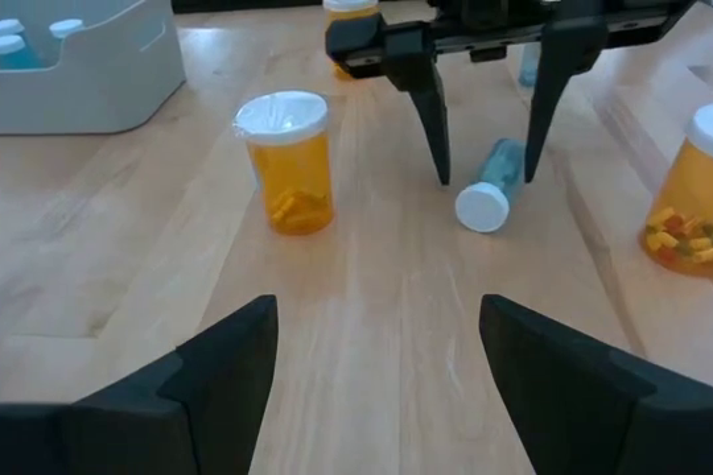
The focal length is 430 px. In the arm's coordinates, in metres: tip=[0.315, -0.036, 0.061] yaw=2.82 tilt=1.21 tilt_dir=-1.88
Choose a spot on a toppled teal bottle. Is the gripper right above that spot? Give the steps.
Toppled teal bottle: pixel (487, 198)
Going straight down, the gripper lands at: (383, 439)
Gap right in the picture ≈ 0.061 m
Gap up in the picture ≈ 0.109 m
Picture right, in the arm's axes = (cos(yaw), sin(yaw)) = (cos(2.82), sin(2.82)) = (-0.949, 0.316)
Picture up, in the arm's axes = (-sin(yaw), cos(yaw)) = (-0.316, -0.949)
Move = gap right * picture right + gap up * picture up = 0.061 * (-0.949, 0.316) + 0.109 * (-0.316, -0.949) = (-0.092, -0.084) m
Target = tip + move = (0.315, -0.036) + (-0.092, -0.084) = (0.223, -0.120) m
Distance to move = sqrt((-0.092)^2 + (-0.084)^2) = 0.125 m
Lined up (within 0.02 m)? 0.125 >= 0.02, so no
